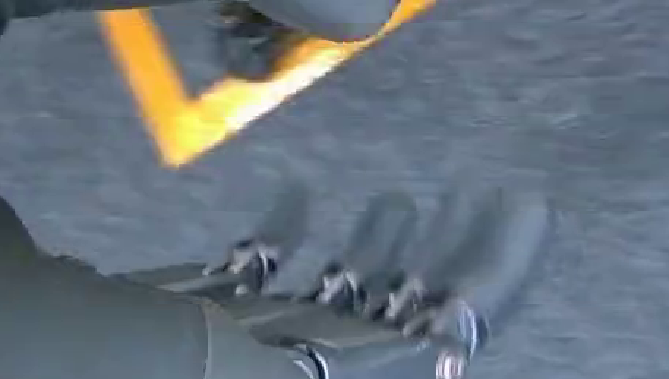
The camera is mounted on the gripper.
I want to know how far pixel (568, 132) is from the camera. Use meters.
0.580 m
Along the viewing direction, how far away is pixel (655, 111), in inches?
21.9 in
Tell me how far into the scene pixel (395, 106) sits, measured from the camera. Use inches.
24.6 in
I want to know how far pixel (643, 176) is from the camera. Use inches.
22.1 in
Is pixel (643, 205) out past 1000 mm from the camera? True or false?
false
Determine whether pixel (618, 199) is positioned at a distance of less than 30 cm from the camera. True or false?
false
